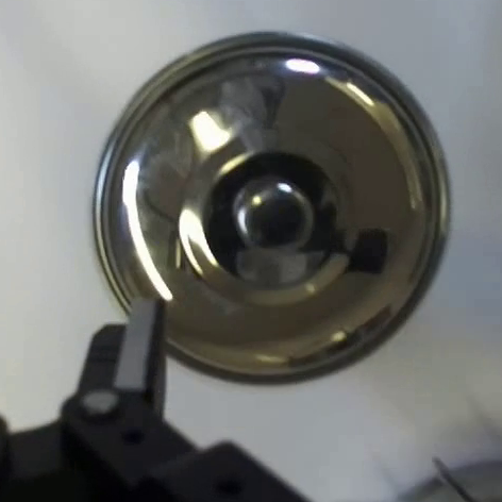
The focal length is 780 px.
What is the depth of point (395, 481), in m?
0.22
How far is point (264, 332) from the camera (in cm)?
20.6
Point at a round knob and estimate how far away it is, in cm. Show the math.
Pixel: (274, 208)
Opposite edges: (233, 212), (313, 212)
Apparent span = 313 − 233 = 80 px
Real span ≈ 2.1 cm
Distance from the camera = focal length × real span / apparent span = 780 × 2.1 / 80 = 20.5 cm
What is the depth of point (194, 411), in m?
0.21
